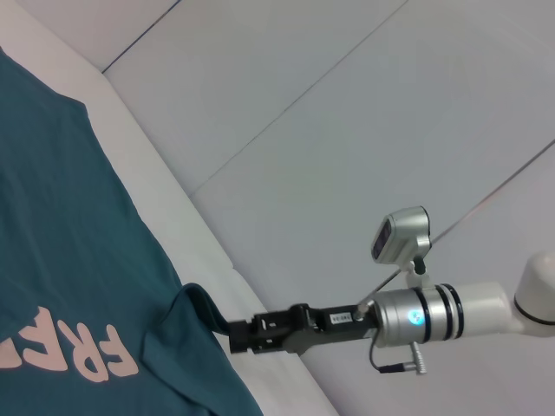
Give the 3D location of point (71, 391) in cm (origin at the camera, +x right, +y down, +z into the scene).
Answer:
(-12.6, 11.3, 33.5)

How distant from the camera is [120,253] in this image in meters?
0.55

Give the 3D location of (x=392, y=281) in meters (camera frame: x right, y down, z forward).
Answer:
(0.197, 0.114, 0.868)

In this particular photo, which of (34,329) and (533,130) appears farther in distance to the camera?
(533,130)

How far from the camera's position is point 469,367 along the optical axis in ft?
2.62

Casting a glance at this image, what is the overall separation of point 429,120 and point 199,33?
520 millimetres

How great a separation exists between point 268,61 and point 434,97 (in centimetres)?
33.1

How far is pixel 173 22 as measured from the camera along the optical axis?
45.15 inches

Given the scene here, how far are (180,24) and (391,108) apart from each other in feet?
1.66

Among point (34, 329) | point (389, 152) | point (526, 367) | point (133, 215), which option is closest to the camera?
point (34, 329)

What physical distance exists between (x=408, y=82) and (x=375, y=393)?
20.65 inches

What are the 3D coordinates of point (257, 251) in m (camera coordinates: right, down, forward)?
(-0.025, 0.074, 0.967)

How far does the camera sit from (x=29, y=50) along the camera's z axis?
0.81 meters

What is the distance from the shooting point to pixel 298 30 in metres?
1.03

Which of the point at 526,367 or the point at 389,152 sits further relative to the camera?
the point at 389,152

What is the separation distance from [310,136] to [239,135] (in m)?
0.15

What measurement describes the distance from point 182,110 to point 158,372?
74.4cm

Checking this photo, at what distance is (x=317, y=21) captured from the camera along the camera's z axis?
1.02 meters

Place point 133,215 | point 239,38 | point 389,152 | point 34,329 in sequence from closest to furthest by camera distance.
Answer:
point 34,329, point 133,215, point 389,152, point 239,38

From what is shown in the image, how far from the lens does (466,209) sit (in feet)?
2.79

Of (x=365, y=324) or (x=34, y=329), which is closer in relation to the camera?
(x=34, y=329)

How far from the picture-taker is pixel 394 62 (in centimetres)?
94.4

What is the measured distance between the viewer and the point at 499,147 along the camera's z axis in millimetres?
850
